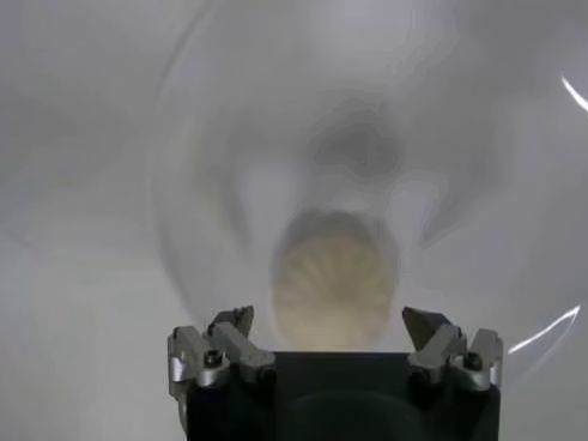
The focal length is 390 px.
Depth of the spot at (492, 103) from the viewer (cm)? Reply in plain English.
The depth of the spot at (492, 103) is 26.9 centimeters.
Depth of the spot at (477, 128) from the viewer (cm)? Reply in plain English.
The depth of the spot at (477, 128) is 27.2 centimeters.
Depth of the spot at (240, 52) from the viewer (cm)? Reply in plain English.
The depth of the spot at (240, 52) is 25.6 centimeters.
Depth of the spot at (453, 218) from the viewer (cm)? Reply in plain English.
The depth of the spot at (453, 218) is 27.8 centimeters.
Depth of the spot at (477, 31) from the viewer (cm)? Reply in plain English.
The depth of the spot at (477, 31) is 26.2 centimeters.
Depth of the spot at (8, 188) from the viewer (cm)? Reply in plain English.
The depth of the spot at (8, 188) is 28.0 centimeters.
Depth estimate for the spot at (364, 125), please. [cm] Reply in plain English.
The scene depth at the spot at (364, 125) is 27.1 centimeters.
how far is the spot at (492, 103) from the spot at (477, 31) in real life
[cm] Reply in plain English.
The distance separating the spot at (477, 31) and the spot at (492, 103) is roughly 5.0 centimeters.
